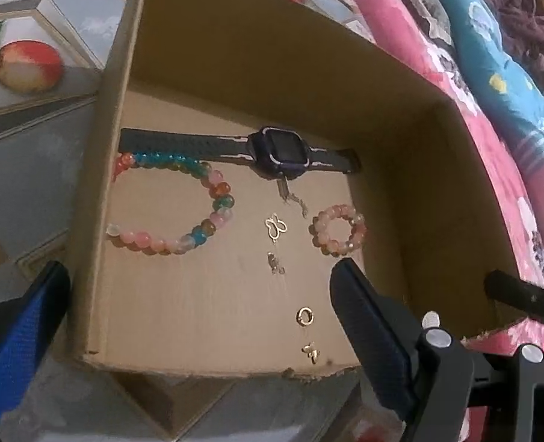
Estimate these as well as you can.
range to the watch at (275, 153) ... 28 cm
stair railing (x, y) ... no stair railing visible
box (x, y) ... (260, 38)
